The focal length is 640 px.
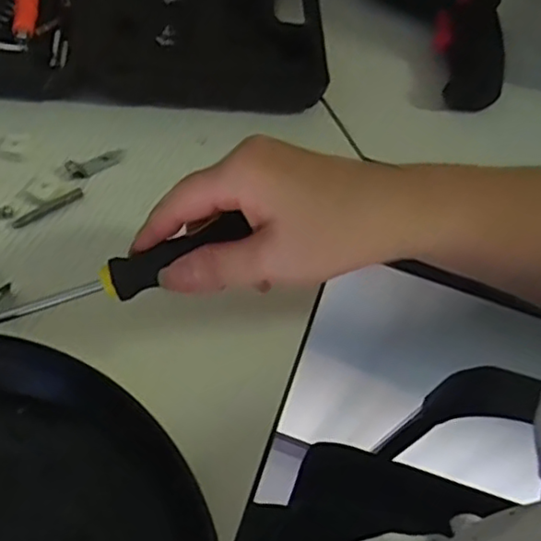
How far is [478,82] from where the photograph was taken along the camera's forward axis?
0.498 metres

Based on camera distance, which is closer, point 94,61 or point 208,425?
point 208,425

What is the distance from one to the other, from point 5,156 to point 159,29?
0.163 metres

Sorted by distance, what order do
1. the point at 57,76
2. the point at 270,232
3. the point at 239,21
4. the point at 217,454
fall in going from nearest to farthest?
the point at 270,232
the point at 217,454
the point at 57,76
the point at 239,21

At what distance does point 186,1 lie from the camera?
506mm

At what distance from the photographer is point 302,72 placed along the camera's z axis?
0.456m

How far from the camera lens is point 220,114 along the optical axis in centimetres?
45.8

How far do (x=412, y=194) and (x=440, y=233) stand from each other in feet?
0.070

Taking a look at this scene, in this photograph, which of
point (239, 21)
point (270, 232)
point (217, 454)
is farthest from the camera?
point (239, 21)

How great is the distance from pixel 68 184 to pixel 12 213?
0.132ft

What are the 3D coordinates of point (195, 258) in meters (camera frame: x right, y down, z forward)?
(-0.034, -0.005, 0.291)

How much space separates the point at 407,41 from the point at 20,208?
12.37 inches

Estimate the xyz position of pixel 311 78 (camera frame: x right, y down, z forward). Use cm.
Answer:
(2.8, -13.2, 45.5)

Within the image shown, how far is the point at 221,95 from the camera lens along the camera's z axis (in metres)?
0.470

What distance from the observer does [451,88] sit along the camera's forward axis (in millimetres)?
496

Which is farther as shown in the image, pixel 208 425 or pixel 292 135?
pixel 292 135

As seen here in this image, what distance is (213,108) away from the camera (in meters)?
0.463

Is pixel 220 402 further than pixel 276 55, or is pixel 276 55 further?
pixel 276 55

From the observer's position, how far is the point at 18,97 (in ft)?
1.405

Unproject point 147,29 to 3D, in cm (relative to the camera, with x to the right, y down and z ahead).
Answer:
(-9.4, -18.3, 49.2)

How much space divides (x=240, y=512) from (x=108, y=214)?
203 millimetres

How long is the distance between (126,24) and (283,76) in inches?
4.99

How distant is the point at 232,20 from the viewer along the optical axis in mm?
492
